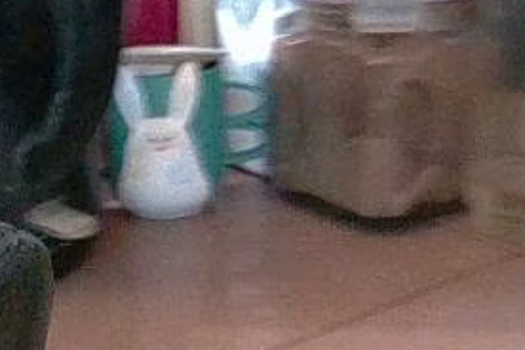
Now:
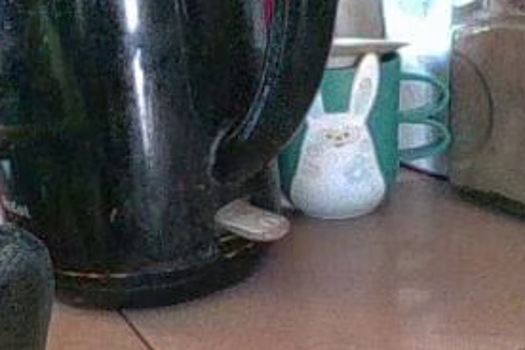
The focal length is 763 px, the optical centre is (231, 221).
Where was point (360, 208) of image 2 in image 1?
[185, 209]
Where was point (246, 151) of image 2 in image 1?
[49, 153]
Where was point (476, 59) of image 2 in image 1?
[289, 70]
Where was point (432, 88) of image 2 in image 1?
[256, 96]
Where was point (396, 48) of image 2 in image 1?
[218, 57]
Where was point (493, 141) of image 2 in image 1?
[308, 146]
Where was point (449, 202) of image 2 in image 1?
[273, 203]
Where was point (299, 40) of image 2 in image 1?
[87, 48]
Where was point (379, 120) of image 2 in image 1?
[200, 125]
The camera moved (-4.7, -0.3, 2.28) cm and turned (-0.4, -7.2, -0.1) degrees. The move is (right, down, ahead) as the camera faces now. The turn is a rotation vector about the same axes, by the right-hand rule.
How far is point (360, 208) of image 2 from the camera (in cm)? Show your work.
In image 1: (185, 209)
Lens distortion: small
With the camera's turn undone = (185, 209) rotated by (0.4, 7.2, 0.1) degrees = (281, 204)
Shift in x = 281 - 360 = -79 px
Pixels from centre = 281 - 231 = 50 px
Depth = (focal length * move right - pixels from centre * move ahead) / shift = (763 * (-4.7) - 50 * 2.28) / (-79) = (-3586.1 - 114) / (-79) = -3700.1 / (-79) = 46.8 cm
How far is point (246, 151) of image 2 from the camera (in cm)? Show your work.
In image 1: (49, 153)
Lens distortion: small
With the camera's turn undone = (49, 153) rotated by (0.4, 7.2, 0.1) degrees = (148, 149)
Shift in x = 148 - 246 = -98 px
Pixels from centre = 148 - 231 = -83 px
Depth = (focal length * move right - pixels from centre * move ahead) / shift = (763 * (-4.7) - (-83) * 2.28) / (-98) = (-3586.1 - (-189.24)) / (-98) = -3396.86 / (-98) = 34.7 cm
